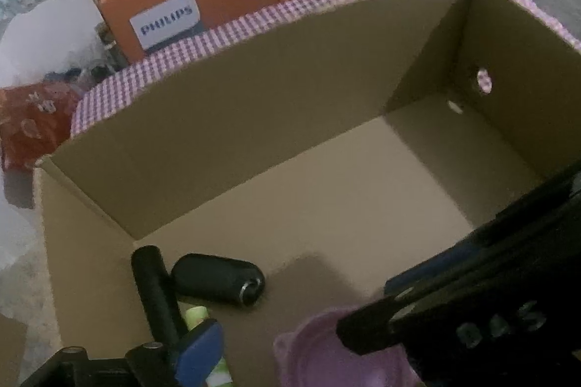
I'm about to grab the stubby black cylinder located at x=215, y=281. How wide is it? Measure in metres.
Approximately 0.030 m.
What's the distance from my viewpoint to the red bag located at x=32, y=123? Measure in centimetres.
Estimated at 62.6 cm.
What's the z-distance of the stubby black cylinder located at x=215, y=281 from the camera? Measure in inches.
The depth is 8.7 in.
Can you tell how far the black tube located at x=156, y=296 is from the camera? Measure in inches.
The depth is 8.5 in.
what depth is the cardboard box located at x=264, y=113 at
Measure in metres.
Close to 0.224 m.
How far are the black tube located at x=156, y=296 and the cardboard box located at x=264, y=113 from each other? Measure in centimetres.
Straight line: 13.4 cm.
